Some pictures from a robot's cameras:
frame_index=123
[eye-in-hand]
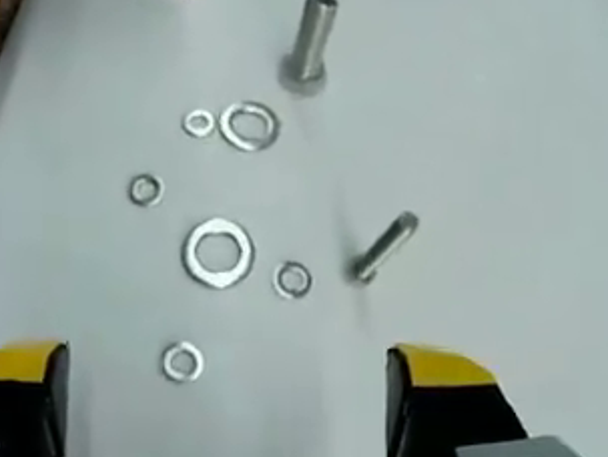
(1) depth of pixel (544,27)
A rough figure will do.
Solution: Maybe 0.42 m.
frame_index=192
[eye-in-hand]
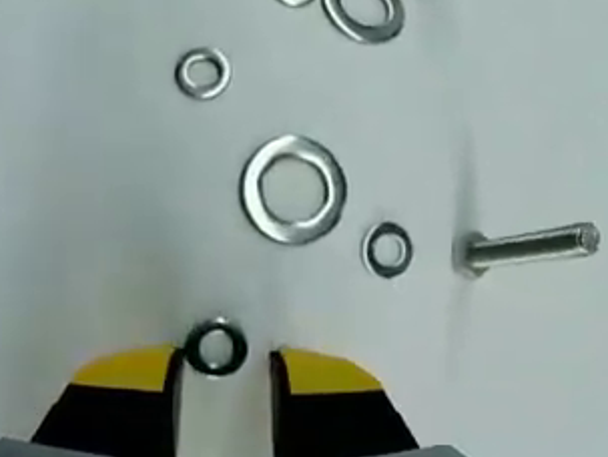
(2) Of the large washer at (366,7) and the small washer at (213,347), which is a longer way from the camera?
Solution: It would be the large washer.
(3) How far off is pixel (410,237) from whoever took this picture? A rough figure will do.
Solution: I'd say 0.15 m.
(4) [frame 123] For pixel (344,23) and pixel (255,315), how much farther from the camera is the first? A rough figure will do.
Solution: Just about 0.12 m.
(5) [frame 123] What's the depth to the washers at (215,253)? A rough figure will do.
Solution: 0.20 m.
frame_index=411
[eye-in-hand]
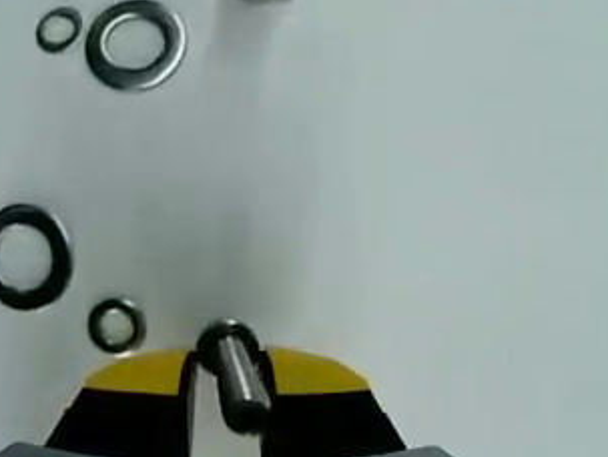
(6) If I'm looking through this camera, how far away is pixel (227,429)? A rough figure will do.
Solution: Depth: 0.13 m.
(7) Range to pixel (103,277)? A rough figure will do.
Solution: 0.12 m.
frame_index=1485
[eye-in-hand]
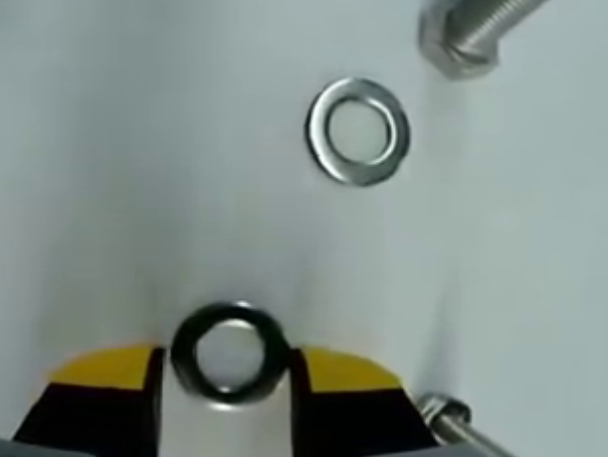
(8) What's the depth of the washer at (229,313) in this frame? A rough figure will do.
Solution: It's about 0.13 m away.
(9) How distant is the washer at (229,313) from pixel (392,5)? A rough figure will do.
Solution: 0.12 m
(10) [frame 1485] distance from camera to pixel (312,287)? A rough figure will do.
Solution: It's roughly 0.13 m from the lens.
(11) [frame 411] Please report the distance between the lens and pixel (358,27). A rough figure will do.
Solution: 0.15 m or so.
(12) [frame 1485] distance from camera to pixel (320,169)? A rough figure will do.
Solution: It's about 0.13 m away.
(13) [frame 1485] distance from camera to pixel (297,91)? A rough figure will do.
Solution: Around 0.13 m.
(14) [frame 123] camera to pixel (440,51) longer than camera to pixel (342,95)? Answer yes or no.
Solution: Yes.
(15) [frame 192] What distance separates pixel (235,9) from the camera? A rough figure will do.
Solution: It's 0.14 m away.
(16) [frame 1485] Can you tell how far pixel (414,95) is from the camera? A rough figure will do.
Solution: 0.14 m.
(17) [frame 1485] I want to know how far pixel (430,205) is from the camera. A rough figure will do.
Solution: Estimated at 0.14 m.
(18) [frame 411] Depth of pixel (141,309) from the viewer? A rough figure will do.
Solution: Maybe 0.13 m.
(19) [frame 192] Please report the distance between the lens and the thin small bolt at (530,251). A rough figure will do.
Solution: About 0.12 m.
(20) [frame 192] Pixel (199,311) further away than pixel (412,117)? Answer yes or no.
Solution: No.
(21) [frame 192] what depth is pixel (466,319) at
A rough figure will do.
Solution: 0.15 m, roughly.
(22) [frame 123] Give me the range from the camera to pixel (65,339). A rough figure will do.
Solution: Looks like 0.17 m.
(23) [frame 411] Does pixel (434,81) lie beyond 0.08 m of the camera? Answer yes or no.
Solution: Yes.
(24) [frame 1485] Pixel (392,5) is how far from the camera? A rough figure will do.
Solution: Looks like 0.14 m.
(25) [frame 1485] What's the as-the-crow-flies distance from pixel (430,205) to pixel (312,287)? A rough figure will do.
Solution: Estimated: 0.05 m.
